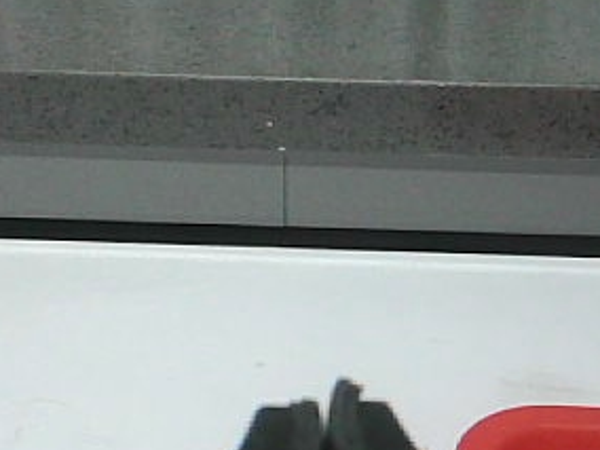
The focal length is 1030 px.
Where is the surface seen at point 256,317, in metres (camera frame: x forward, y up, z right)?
(0.504, -0.045, -0.021)

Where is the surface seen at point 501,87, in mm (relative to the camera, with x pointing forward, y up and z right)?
(517, 69, 101)

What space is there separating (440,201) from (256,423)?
45.2cm

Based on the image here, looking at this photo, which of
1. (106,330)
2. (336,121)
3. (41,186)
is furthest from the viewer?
(41,186)

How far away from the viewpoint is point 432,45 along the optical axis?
581 mm

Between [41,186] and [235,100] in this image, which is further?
[41,186]

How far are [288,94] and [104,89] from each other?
9.5 centimetres

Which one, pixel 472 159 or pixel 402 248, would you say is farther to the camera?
pixel 402 248

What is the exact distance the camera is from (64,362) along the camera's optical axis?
46.8 cm

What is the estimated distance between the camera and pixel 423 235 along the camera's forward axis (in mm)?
572

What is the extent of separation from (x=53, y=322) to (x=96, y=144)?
104 millimetres

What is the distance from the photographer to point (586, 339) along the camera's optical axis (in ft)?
1.596

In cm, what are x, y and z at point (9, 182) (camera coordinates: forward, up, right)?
(57.4, 2.3, -15.9)

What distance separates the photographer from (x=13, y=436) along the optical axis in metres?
0.420

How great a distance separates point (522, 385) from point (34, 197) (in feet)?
0.944

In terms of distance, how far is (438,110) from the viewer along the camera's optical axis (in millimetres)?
525

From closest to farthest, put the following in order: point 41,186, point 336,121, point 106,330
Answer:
point 106,330 < point 336,121 < point 41,186

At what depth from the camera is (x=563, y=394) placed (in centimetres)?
44.6

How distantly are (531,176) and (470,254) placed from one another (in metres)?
0.054

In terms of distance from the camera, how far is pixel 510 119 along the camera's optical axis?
1.718 feet

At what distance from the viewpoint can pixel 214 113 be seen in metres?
0.536

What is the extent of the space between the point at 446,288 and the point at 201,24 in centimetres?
22.3

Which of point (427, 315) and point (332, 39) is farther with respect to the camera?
point (332, 39)
